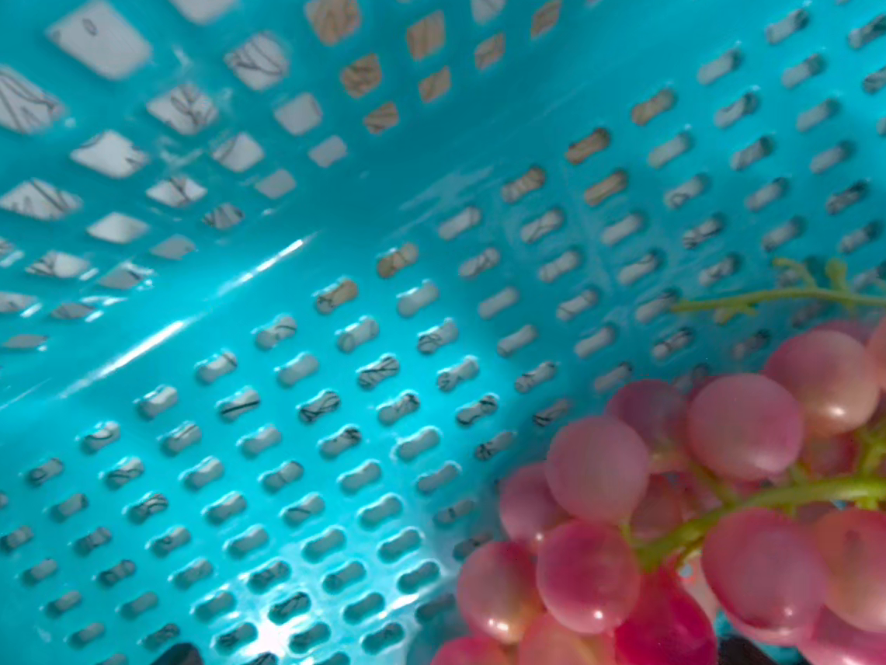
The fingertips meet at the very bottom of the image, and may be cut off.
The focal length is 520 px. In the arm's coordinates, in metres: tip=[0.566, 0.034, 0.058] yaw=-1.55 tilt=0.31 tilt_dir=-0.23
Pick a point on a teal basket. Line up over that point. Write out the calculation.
Teal basket: pixel (203, 219)
Where the gripper would land: (439, 550)
Offset right in the picture ≈ -0.047 m
Offset up in the picture ≈ 0.076 m
Picture right, in the arm's axes = (cos(yaw), sin(yaw)) = (cos(-1.55), sin(-1.55)) = (0.021, -1.000)
Picture up, in the arm's axes = (-sin(yaw), cos(yaw)) = (1.000, 0.021)
Move = offset right × picture right + offset up × picture up = -0.047 × (0.021, -1.000) + 0.076 × (1.000, 0.021) = (0.075, 0.049) m
New position = tip + move = (0.566, 0.034) + (0.075, 0.049) = (0.641, 0.083) m
Distance to move = √(0.075² + 0.049²) = 0.090 m
Lined up already (within 0.02 m)? 0.090 ≥ 0.02, so no
